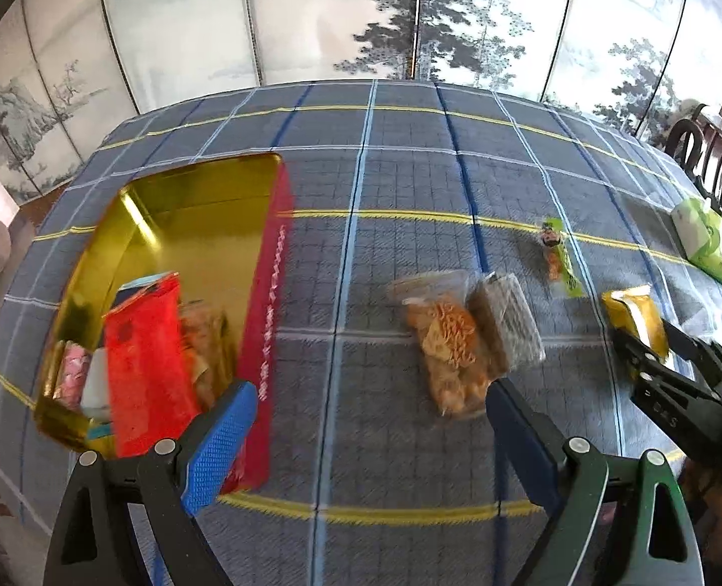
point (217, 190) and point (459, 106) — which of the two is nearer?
point (217, 190)

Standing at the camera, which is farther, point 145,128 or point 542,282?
point 145,128

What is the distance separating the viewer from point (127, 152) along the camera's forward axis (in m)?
0.358

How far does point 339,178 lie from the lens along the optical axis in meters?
0.276

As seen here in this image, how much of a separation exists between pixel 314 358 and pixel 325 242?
93 millimetres

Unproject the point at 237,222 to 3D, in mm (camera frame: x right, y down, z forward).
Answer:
(-108, -61, 249)

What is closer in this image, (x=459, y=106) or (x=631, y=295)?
(x=631, y=295)

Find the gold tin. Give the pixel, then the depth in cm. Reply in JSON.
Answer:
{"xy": [197, 216], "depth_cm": 25.3}

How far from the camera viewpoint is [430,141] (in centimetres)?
31.4

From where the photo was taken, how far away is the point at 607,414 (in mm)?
153

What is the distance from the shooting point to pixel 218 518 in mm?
130

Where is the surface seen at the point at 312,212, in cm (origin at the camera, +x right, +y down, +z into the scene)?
(-4.1, -6.8, 25.3)

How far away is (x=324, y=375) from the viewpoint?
0.180 metres

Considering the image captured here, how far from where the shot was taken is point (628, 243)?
236 millimetres

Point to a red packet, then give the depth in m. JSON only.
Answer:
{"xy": [142, 357], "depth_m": 0.127}

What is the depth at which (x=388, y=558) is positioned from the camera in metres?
0.120

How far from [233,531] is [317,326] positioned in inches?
5.61

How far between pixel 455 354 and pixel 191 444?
0.451 ft

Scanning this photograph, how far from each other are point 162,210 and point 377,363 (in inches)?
9.98
